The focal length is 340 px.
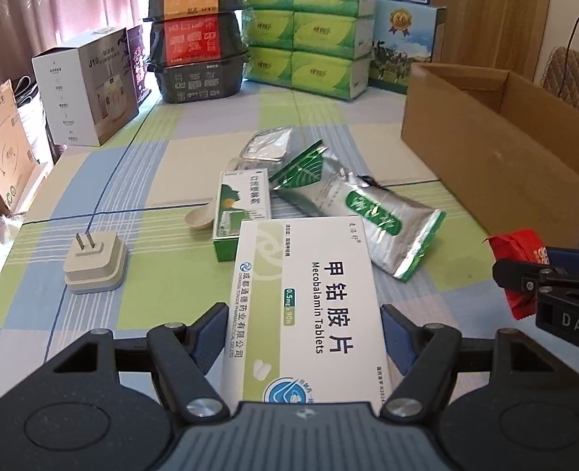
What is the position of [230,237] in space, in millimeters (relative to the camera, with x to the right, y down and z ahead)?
(-54, 2, 307)

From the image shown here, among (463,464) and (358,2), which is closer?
(463,464)

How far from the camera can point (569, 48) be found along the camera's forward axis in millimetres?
594

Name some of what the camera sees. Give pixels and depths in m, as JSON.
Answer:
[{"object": "white Mecobalamin tablet carton", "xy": [306, 303], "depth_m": 0.150}]

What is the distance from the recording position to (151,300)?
0.948ft

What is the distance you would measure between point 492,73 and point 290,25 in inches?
14.94

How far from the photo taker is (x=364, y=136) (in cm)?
50.8

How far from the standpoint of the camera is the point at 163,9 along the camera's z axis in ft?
1.582

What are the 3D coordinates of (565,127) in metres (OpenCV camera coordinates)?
(0.407, -0.158, 0.362)

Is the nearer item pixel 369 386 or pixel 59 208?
pixel 369 386

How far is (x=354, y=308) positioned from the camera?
0.146 metres

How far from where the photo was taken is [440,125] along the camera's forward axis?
15.29 inches

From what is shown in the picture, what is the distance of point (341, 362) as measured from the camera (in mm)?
129

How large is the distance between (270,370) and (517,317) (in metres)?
0.151

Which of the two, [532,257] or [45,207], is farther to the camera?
[45,207]

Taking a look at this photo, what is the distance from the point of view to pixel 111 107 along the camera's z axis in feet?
1.647

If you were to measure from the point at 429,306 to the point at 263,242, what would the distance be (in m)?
0.180

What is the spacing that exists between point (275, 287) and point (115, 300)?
0.208m
